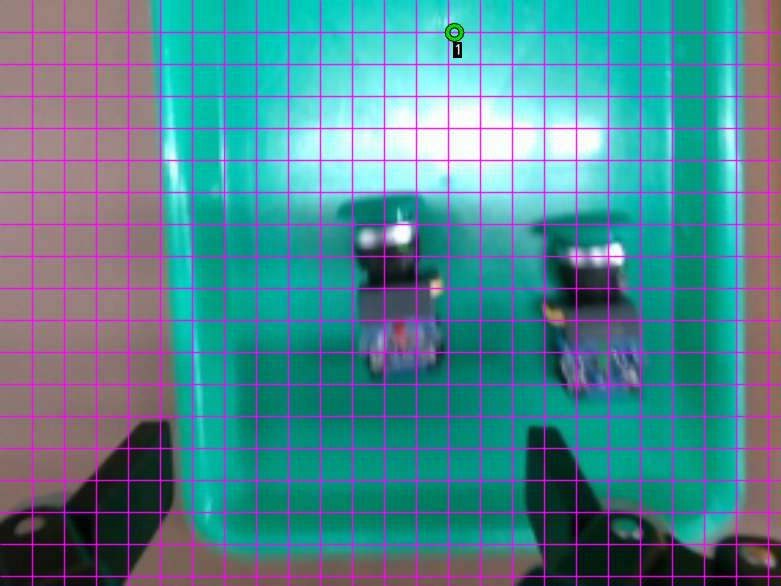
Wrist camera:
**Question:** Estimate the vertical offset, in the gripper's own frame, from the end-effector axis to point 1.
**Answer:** Approximately 13.3 centimetres up.

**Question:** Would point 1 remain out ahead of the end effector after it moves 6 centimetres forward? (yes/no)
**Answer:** Yes

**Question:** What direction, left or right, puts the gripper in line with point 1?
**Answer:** I'd say right.

